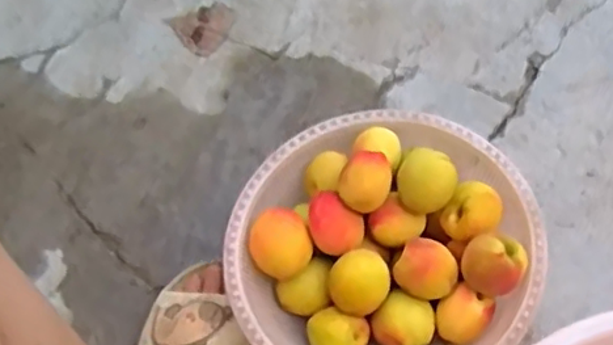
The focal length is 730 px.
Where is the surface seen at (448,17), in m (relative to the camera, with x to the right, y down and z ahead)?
(0.164, -0.173, 0.842)

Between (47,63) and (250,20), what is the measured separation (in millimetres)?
230

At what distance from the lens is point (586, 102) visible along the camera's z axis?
770mm

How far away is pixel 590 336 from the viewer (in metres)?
0.523

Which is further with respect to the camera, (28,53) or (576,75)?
(28,53)

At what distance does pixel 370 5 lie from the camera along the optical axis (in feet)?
2.841

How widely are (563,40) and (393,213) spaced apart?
1.055 feet

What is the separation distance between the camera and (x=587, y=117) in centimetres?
76.1

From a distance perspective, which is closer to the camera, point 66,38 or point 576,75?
point 576,75

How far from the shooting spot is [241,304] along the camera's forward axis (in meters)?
0.619

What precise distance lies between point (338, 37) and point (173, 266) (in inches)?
12.54

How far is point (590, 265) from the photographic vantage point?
27.12 inches

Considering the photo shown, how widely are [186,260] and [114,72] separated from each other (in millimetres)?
246

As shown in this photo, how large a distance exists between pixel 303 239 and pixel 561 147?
0.301 meters

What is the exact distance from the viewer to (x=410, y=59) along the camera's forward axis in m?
0.825

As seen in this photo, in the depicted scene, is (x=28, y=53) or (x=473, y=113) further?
(x=28, y=53)

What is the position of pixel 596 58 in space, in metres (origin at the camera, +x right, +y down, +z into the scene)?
(0.320, -0.124, 0.792)

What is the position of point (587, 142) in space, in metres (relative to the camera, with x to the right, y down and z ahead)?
(0.295, -0.032, 0.747)

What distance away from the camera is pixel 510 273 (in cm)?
59.1

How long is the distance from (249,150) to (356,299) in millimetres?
238

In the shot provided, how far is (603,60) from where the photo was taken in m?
0.790
